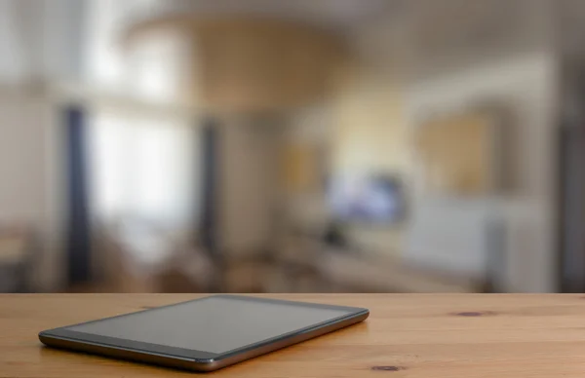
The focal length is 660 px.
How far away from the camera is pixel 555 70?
13.4 feet

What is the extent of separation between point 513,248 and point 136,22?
2.79 metres

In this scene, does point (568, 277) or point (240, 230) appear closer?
point (568, 277)

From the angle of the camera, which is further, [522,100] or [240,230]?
[240,230]

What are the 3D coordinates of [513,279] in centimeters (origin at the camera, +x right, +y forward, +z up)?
(147, 438, -60)

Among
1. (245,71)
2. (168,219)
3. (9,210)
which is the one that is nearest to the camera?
(245,71)

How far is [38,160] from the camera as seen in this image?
639 cm

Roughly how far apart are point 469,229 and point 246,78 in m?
1.90

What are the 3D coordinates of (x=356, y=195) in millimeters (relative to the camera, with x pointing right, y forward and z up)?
(571, 5875, -57)

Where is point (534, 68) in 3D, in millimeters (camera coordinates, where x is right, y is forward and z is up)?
(1530, 4152, 760)

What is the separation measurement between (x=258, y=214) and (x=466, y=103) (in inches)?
166

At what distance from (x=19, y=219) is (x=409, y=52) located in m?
4.05

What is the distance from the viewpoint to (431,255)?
16.7 ft

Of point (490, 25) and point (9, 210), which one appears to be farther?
point (9, 210)

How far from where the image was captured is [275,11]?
11.7 feet

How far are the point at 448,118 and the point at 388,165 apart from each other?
881 millimetres

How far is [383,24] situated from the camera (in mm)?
4277

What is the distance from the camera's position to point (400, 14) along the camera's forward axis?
3938 mm

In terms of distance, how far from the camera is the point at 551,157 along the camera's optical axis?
4.18m

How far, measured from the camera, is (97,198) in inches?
271

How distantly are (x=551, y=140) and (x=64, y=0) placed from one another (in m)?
3.02

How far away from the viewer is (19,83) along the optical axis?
20.5 feet

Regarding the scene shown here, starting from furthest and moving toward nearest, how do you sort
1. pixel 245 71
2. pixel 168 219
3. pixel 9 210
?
pixel 168 219, pixel 9 210, pixel 245 71
